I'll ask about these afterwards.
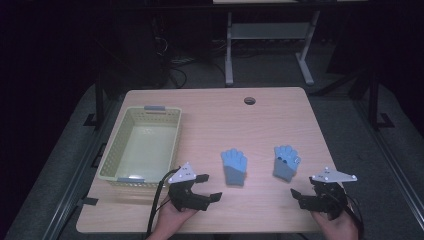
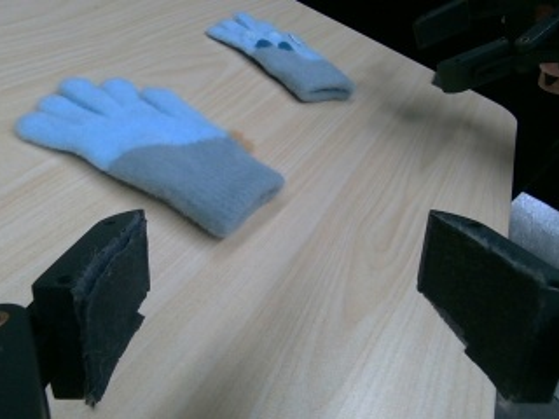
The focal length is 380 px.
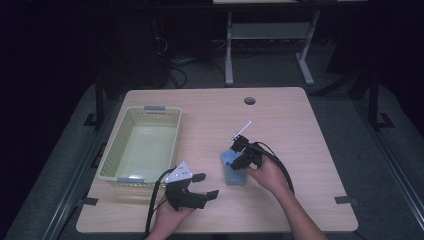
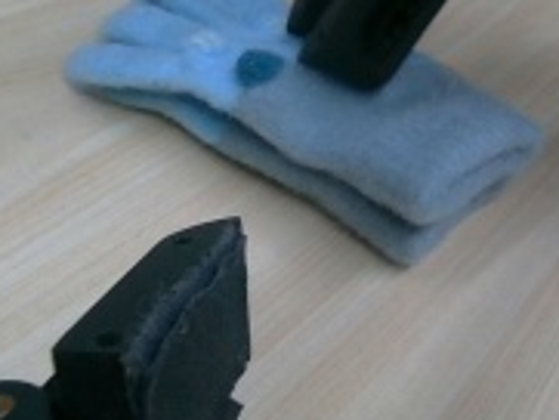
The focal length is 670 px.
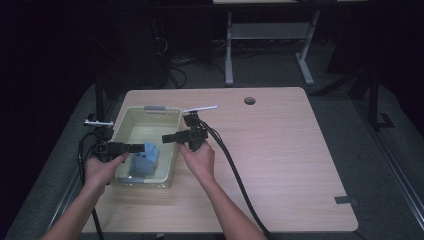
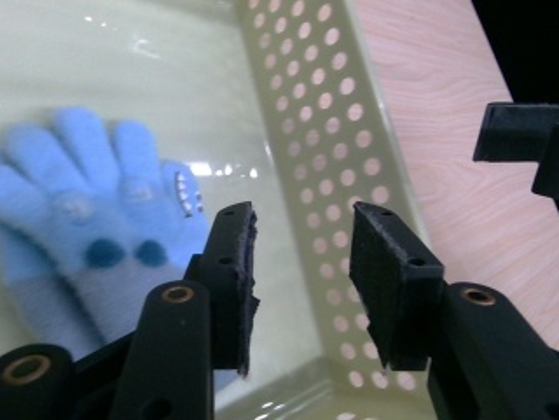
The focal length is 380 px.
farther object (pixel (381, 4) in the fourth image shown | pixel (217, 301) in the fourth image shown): Pixel (381, 4) in the fourth image shown
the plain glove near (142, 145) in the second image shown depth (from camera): 19 cm
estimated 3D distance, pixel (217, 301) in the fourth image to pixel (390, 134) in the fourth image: 10 cm
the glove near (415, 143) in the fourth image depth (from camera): 17 cm
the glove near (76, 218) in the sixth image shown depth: 14 cm
